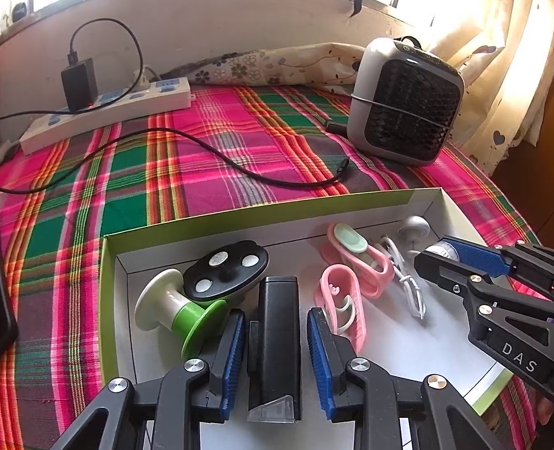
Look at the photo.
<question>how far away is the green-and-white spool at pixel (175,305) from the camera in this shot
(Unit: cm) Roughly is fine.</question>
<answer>The green-and-white spool at pixel (175,305) sits 10 centimetres from the camera.</answer>
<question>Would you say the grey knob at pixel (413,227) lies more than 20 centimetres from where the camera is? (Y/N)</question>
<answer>N</answer>
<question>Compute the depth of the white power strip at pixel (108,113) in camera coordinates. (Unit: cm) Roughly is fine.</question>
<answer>The white power strip at pixel (108,113) has a depth from the camera of 25 centimetres.</answer>
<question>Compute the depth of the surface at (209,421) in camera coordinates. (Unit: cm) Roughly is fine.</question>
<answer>The range from the camera to the surface at (209,421) is 6 centimetres.</answer>
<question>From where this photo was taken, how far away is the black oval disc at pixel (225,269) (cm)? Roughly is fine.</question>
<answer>Judging by eye, the black oval disc at pixel (225,269) is 12 centimetres from the camera.</answer>
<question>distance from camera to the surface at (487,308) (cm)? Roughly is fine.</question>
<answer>Measured from the camera, the surface at (487,308) is 9 centimetres away.</answer>
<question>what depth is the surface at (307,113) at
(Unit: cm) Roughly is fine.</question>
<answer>The range from the camera to the surface at (307,113) is 33 centimetres.</answer>
